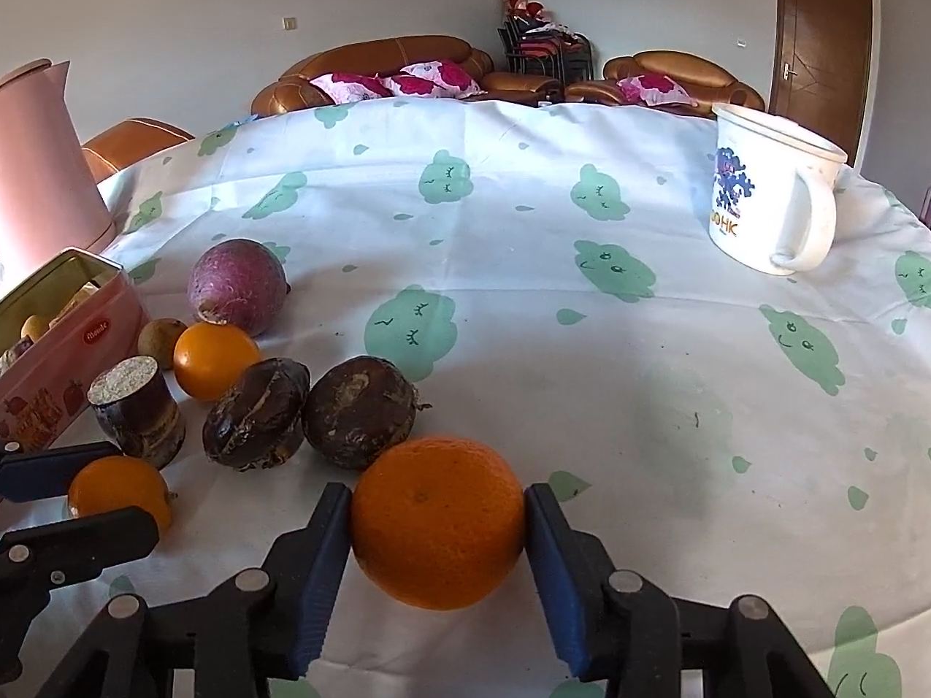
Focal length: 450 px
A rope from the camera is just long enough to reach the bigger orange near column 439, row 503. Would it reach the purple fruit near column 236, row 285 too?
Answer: no
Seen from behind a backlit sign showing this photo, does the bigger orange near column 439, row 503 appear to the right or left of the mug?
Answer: right
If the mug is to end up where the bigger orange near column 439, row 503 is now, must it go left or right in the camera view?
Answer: left
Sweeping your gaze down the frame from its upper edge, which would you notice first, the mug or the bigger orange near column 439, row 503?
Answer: the mug
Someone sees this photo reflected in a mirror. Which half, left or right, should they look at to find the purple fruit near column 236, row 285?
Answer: right
